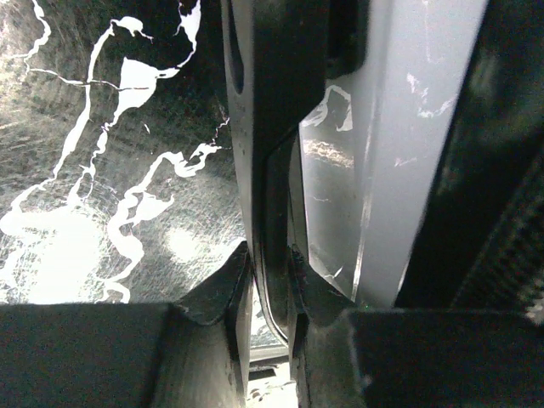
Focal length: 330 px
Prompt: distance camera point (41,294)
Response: 16.8 centimetres.

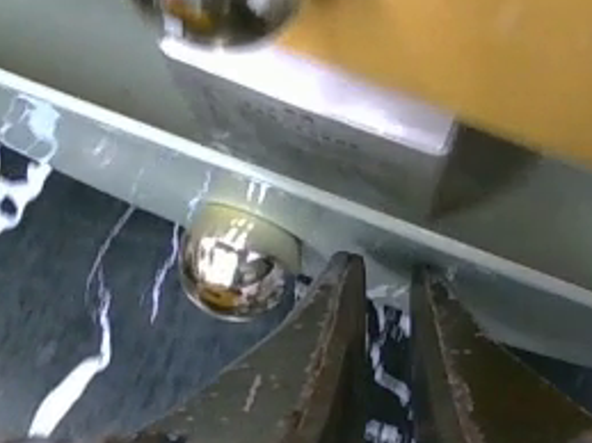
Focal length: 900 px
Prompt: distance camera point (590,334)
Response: 15.2 centimetres.

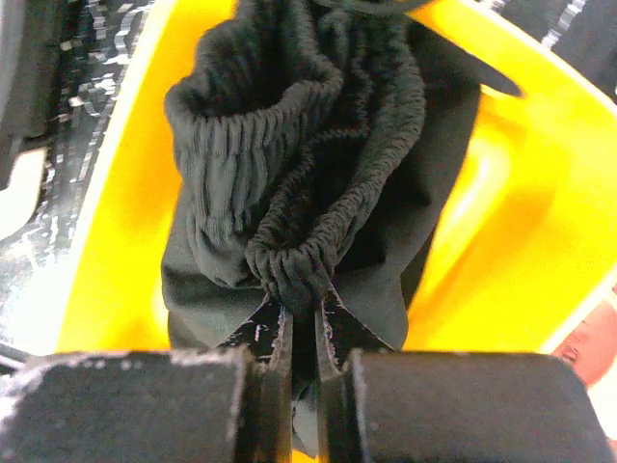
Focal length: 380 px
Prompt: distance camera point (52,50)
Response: 24.8 centimetres.

